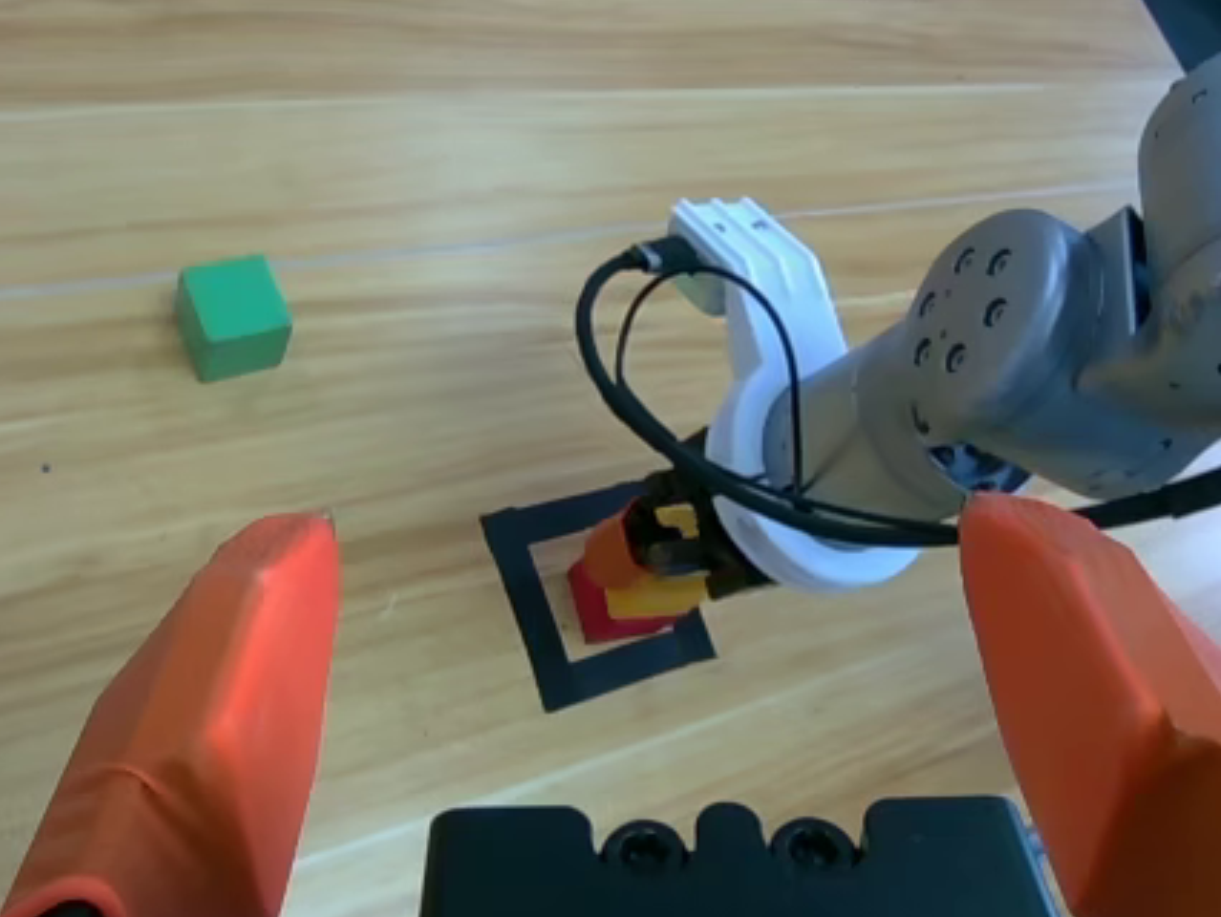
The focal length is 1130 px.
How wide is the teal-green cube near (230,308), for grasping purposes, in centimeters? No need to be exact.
5
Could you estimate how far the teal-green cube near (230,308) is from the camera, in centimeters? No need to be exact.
51
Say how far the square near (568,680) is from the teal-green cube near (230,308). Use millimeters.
236
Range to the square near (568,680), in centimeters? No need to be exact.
55
